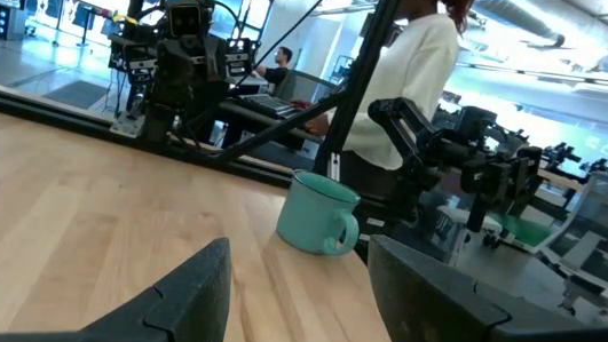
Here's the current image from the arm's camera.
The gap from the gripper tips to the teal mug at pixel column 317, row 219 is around 42.1 centimetres.
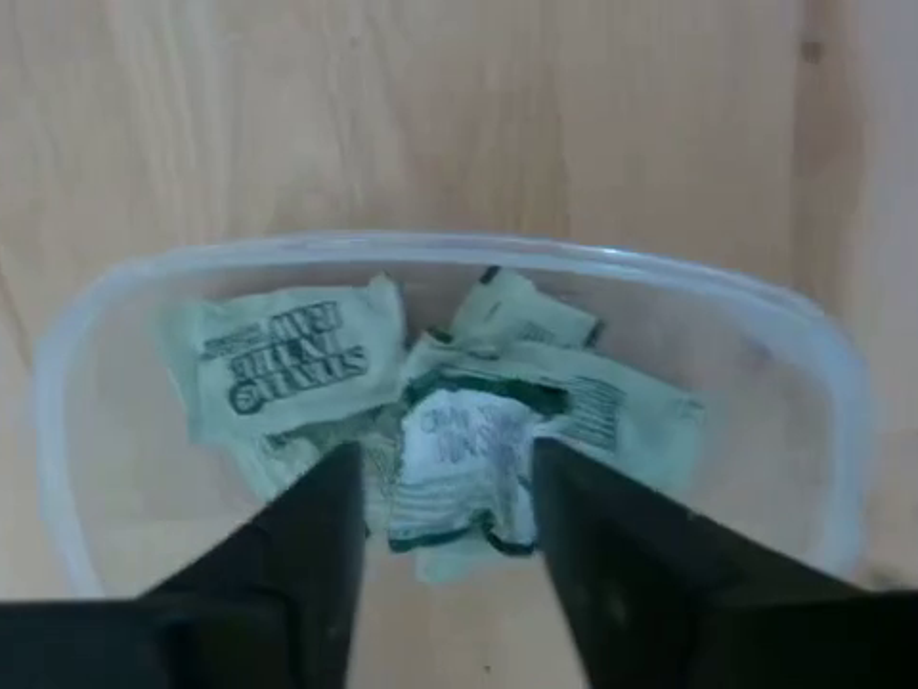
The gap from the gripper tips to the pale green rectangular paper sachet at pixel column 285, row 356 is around 4.1 centimetres.
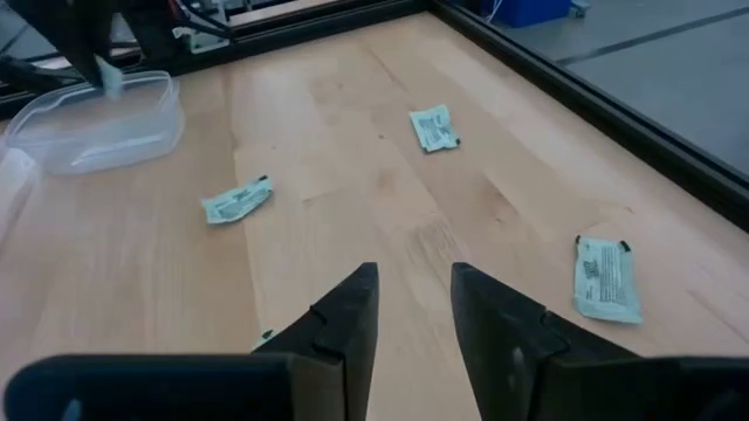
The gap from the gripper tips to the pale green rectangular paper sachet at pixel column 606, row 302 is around 16.0 centimetres.
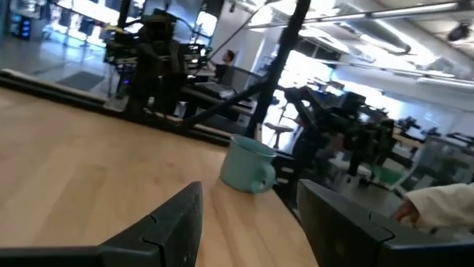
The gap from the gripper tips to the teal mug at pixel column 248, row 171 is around 42.3 centimetres.
